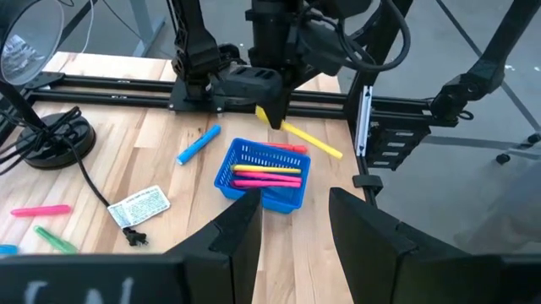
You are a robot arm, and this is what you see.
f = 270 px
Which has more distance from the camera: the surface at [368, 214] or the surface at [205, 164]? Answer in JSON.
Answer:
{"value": "surface at [205, 164]"}
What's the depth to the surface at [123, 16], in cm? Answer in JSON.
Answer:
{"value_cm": 231.4}
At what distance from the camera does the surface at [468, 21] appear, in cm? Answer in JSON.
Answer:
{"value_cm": 297.8}
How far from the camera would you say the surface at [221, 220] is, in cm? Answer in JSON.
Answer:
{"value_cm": 7.5}
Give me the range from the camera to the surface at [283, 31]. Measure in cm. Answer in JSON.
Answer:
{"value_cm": 29.2}
